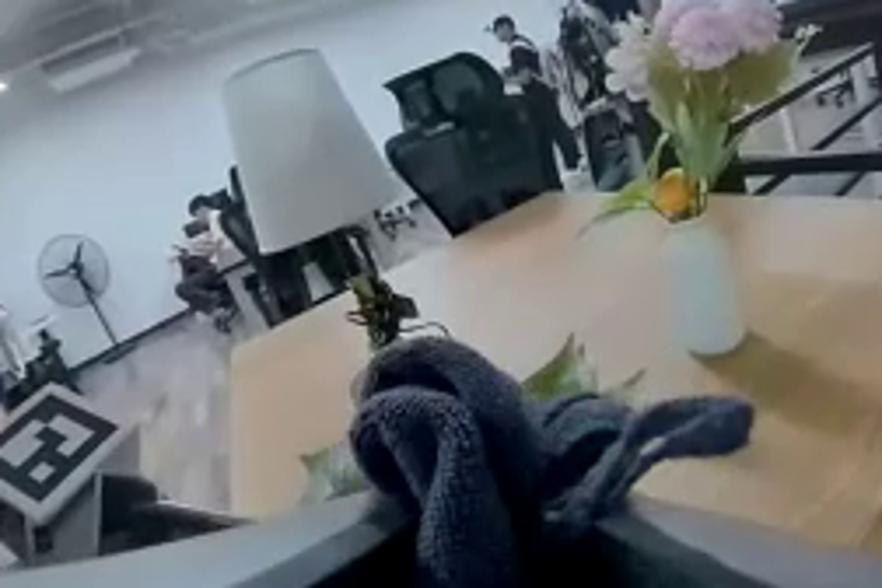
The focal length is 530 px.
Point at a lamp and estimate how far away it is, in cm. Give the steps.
Position in the image: (313, 169)
Opposite edges: (254, 219), (393, 182)
Size in the image = sqrt((393 - 254)^2 + (219 - 182)^2) = 144 px
True size: about 13.7 cm
Distance = focal length * true size / size in the image = 530 * 13.7 / 144 = 50.4 cm
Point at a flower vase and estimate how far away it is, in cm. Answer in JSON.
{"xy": [701, 271], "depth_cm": 42.0}
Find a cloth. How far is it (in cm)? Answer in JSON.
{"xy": [435, 432], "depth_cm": 7.8}
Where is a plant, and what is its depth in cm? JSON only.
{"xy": [715, 57], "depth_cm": 32.7}
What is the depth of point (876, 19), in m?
0.56
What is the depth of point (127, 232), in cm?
464.6
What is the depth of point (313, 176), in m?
0.46
